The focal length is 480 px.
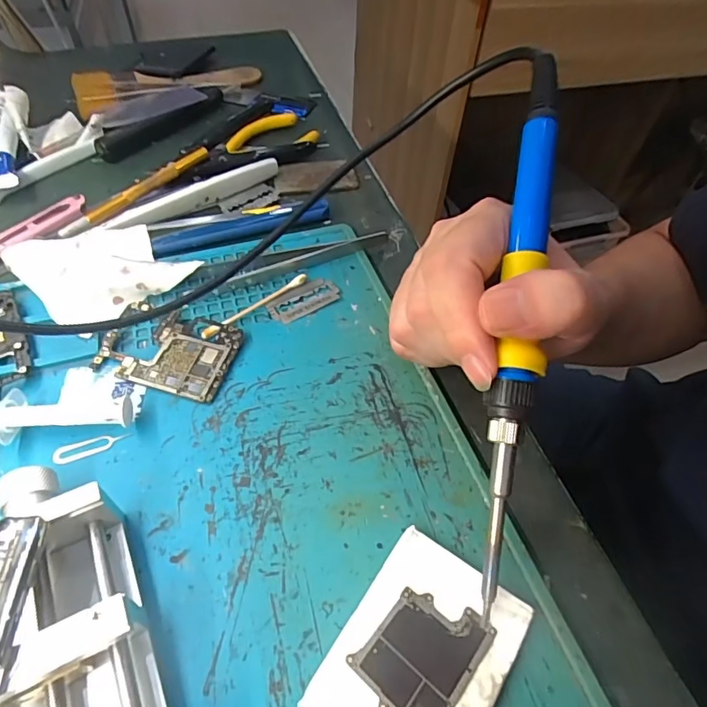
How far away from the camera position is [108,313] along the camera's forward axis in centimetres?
26.7

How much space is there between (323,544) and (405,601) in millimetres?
38

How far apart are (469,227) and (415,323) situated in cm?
4.2

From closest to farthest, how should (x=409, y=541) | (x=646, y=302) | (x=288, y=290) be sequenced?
(x=409, y=541) < (x=288, y=290) < (x=646, y=302)

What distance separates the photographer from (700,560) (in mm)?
276

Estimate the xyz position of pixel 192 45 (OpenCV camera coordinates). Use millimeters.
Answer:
(-162, -309, 480)

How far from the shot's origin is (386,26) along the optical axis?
948mm

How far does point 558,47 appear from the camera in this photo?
721 millimetres

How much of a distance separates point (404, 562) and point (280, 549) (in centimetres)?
4.9

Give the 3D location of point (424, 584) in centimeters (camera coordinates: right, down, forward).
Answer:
(2.7, 8.7, 18.2)

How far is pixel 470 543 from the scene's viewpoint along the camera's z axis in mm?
196

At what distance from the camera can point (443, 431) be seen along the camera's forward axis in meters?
0.227

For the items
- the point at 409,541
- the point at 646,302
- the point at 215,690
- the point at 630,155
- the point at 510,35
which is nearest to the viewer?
the point at 215,690

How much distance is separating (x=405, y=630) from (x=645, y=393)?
0.248 metres

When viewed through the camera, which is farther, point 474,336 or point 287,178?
point 287,178

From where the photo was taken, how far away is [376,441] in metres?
0.223

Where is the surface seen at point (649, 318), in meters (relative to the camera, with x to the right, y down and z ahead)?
(0.192, -0.023, 0.320)

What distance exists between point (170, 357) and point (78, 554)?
0.099 m

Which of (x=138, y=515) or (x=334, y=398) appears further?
(x=334, y=398)

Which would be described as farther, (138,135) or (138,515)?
(138,135)

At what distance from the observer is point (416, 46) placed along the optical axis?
2.686ft

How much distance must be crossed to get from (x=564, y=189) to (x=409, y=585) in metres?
1.300

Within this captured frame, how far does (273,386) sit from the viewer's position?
0.787 feet
